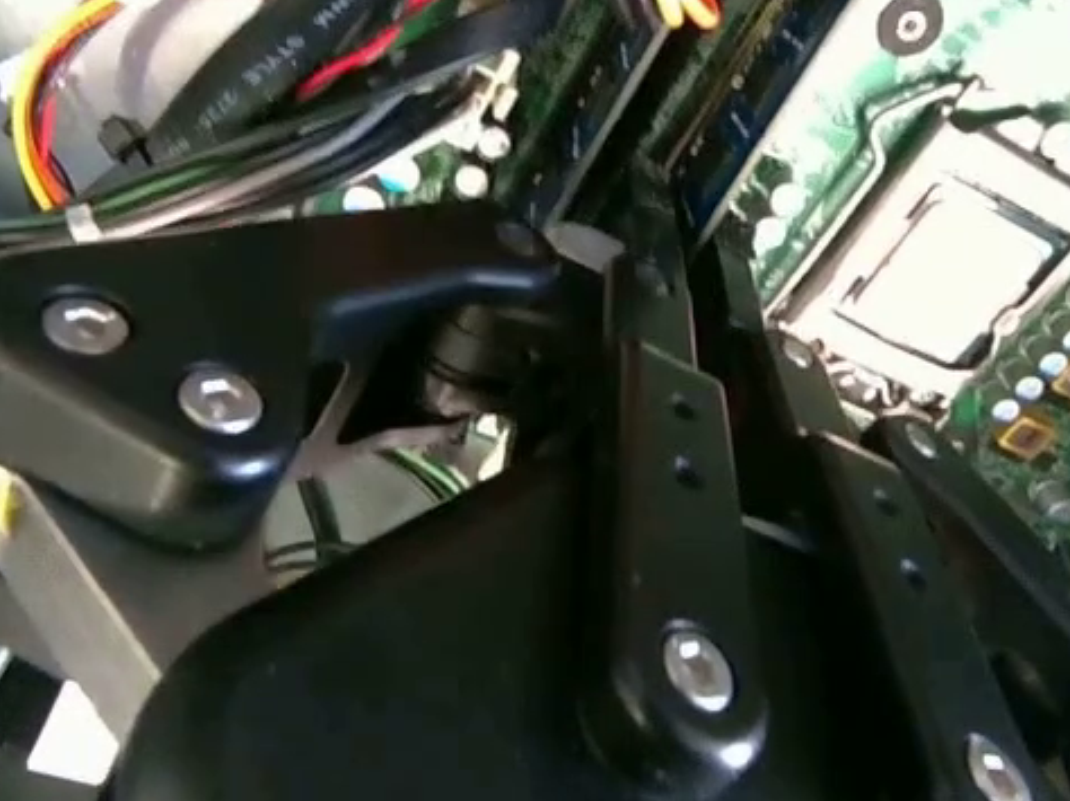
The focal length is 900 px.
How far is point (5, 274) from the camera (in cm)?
7.1
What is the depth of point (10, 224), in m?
0.100
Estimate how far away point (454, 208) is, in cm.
11.3
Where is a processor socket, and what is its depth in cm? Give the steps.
Location: (976, 231)
Edge pixels: (854, 363), (1041, 158)
Apparent size = sqrt((1041 - 854)**2 + (363 - 158)**2) = 277 px
True size ~ 5.5 cm
Depth = focal length * true size / apparent size = 900 * 5.5 / 277 = 17.9 cm
